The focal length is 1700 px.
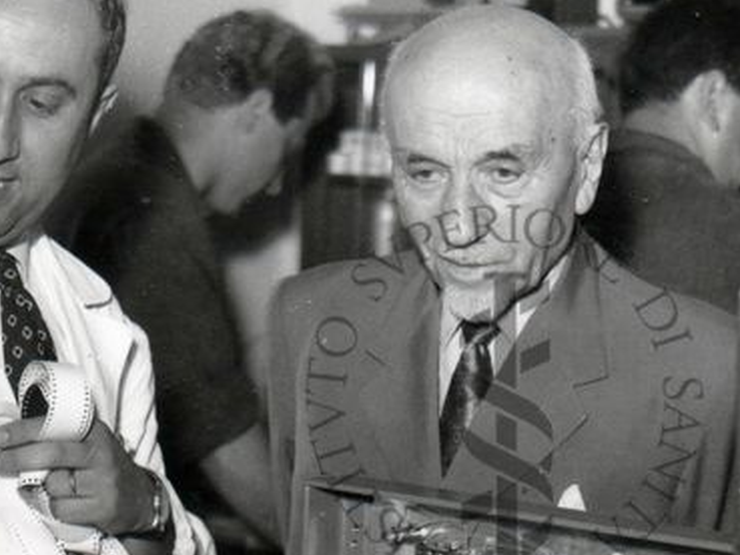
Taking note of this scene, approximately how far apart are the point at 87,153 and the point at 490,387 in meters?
1.36

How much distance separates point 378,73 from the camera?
3.45m

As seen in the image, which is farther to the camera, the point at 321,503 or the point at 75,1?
the point at 75,1

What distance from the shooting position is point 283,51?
339cm

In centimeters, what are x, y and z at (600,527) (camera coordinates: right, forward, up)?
(18, 131, -19)

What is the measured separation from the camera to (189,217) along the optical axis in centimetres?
290

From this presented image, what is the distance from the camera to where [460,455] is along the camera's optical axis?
1.62 meters

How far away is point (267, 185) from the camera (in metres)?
3.47

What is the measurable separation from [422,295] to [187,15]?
1803mm

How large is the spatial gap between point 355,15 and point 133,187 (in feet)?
2.41

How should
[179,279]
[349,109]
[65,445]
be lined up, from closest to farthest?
[65,445] → [179,279] → [349,109]

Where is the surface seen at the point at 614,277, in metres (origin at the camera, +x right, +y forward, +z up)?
(0.26, 1.79, 0.00)

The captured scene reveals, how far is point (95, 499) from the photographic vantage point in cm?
165

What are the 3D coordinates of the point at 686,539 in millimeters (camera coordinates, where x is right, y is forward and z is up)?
(240, 1269, -199)

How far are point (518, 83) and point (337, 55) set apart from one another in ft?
5.83

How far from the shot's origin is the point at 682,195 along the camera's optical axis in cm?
236

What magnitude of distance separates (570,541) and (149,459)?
677 millimetres

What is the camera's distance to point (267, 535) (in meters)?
2.93

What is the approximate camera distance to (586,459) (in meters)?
1.64

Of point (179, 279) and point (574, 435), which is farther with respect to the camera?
point (179, 279)

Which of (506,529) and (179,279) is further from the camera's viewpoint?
(179,279)

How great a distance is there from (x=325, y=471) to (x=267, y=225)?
1.88m

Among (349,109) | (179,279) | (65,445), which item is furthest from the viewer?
(349,109)
